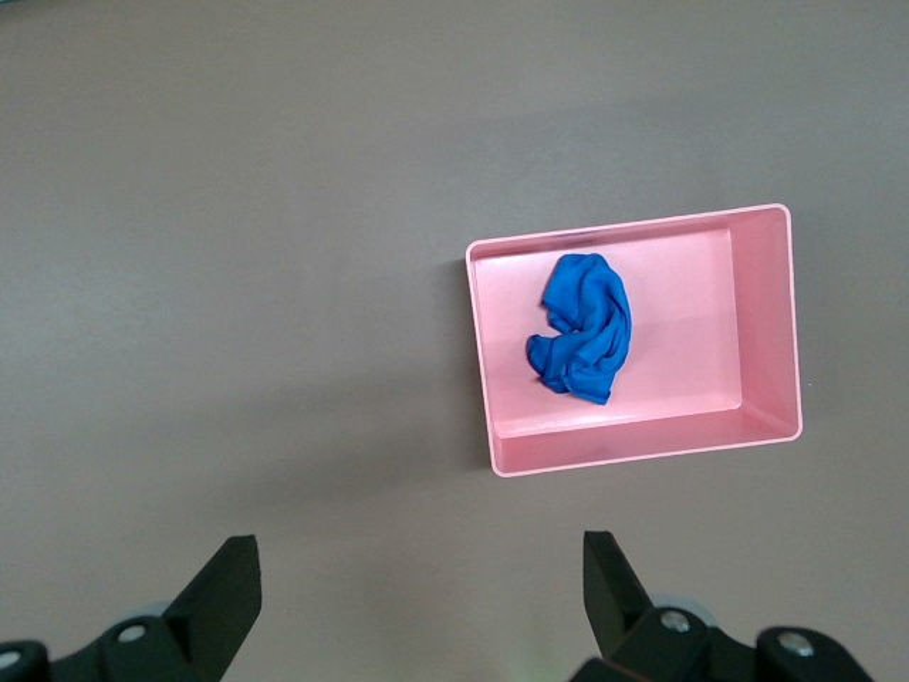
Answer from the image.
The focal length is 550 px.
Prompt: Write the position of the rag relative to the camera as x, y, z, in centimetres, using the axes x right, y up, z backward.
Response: (13.8, 1.8, -61.5)

